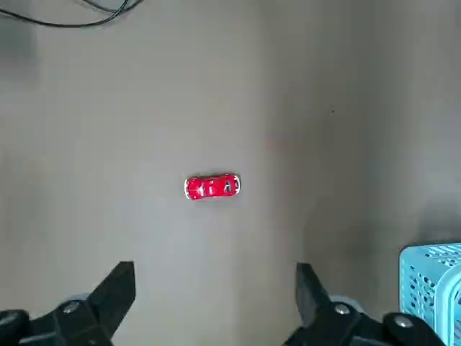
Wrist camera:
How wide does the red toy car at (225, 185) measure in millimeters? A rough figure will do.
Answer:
42 mm.
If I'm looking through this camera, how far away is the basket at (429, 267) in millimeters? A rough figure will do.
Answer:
525 mm.
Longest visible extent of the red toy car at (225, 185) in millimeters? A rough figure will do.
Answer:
119 mm.
